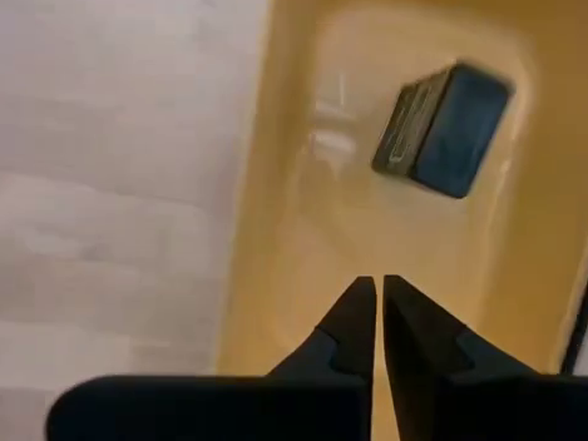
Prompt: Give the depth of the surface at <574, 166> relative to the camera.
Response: 0.211 m

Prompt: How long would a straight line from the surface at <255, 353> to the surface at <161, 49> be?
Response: 0.195 m

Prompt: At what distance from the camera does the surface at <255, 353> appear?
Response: 0.276 m

